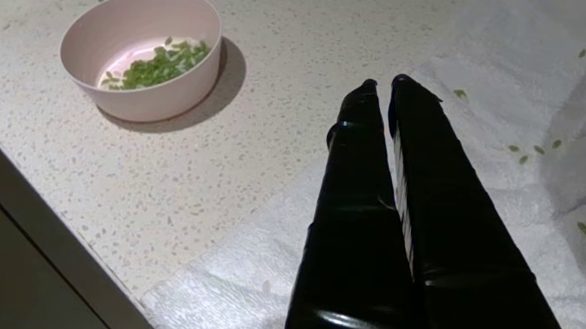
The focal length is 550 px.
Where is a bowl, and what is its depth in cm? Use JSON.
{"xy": [117, 34], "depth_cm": 45.4}
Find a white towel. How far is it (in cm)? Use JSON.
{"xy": [570, 10], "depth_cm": 48.3}
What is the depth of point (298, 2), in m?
0.513
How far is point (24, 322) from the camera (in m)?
0.730
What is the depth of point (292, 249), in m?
0.338
